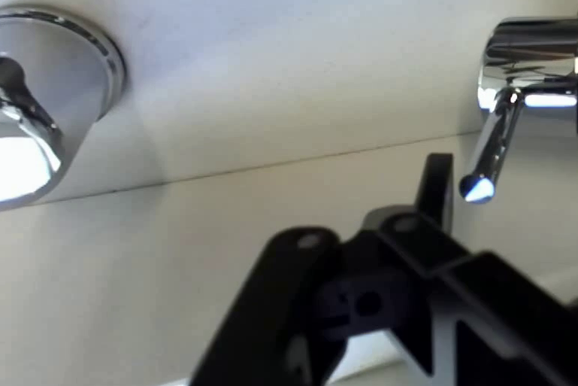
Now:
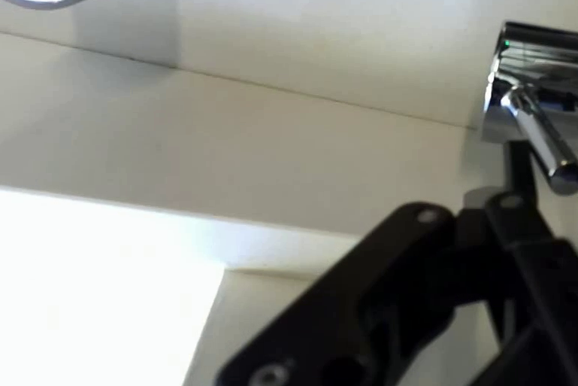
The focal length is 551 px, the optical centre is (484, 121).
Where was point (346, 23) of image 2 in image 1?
[327, 76]
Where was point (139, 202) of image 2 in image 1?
hidden
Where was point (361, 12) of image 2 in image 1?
[339, 60]
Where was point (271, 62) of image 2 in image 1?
[262, 141]
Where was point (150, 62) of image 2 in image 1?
[135, 187]
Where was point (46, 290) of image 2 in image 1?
out of view
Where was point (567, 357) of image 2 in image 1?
on the gripper
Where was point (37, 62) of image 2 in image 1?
[17, 238]
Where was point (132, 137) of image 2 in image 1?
[165, 286]
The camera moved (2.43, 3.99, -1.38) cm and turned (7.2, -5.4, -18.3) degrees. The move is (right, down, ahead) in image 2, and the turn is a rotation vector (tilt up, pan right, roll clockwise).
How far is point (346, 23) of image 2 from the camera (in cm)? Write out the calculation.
Same point in image 1: (327, 76)
Lens distortion: small
With the camera's turn undone = (327, 76) rotated by (-7.2, 5.4, 18.3) degrees = (392, 107)
Parallax in y = 107 − 23 = 84 px
Pixels from centre = 107 − 121 = -14 px
Depth = (focal length × move down − pixels from centre × move ahead) / parallax = (551 × 3.99 − (-14) × (-1.38)) / 84 = (2198.49 − 19.32) / 84 = 2179.17 / 84 = 25.9 cm
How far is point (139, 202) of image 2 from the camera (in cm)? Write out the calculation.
Same point in image 1: hidden, so can't triangulate
Estimated depth ≈ 18.1 cm
